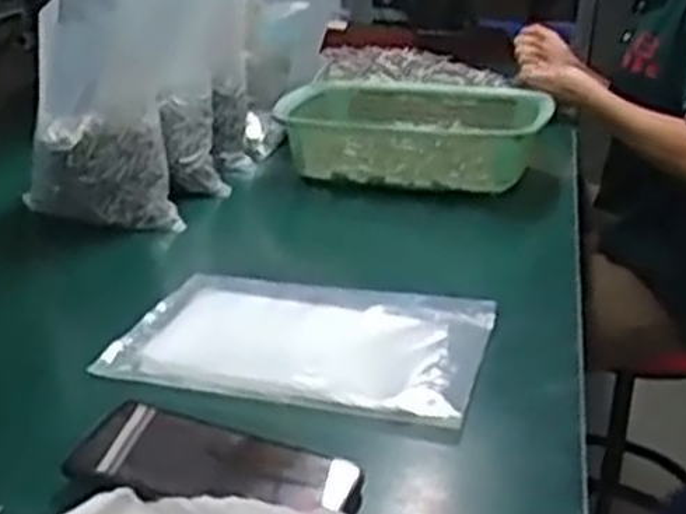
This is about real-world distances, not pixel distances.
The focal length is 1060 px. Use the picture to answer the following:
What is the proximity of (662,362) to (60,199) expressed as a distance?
2.836ft

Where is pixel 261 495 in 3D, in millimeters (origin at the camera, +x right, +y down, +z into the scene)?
(-46, 133, 597)

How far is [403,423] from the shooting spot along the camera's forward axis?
2.276 feet

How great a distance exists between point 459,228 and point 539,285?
0.430ft

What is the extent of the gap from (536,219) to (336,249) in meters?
0.214

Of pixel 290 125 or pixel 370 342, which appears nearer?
pixel 370 342

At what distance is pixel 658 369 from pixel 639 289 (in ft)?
0.385

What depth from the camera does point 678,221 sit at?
4.493ft

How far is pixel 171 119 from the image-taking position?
1083mm

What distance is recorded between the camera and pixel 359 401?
716 millimetres

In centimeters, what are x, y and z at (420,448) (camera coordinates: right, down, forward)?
(4.9, 12.1, 67.0)

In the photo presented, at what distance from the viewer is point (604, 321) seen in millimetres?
1467

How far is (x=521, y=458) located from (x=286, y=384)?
16.8cm

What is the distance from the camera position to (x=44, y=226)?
1071 mm

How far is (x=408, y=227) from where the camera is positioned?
3.626 feet

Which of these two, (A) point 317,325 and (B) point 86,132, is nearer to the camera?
(A) point 317,325

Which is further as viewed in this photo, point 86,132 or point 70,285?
point 70,285

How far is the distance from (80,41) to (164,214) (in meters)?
0.186

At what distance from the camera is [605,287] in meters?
1.480

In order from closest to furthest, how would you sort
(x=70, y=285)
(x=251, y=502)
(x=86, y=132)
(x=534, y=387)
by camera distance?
1. (x=251, y=502)
2. (x=534, y=387)
3. (x=86, y=132)
4. (x=70, y=285)

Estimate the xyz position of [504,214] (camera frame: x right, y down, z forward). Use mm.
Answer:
(171, -45, 1127)

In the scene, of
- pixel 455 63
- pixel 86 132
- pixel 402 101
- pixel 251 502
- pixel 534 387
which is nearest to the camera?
pixel 251 502

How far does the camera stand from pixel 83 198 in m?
1.011
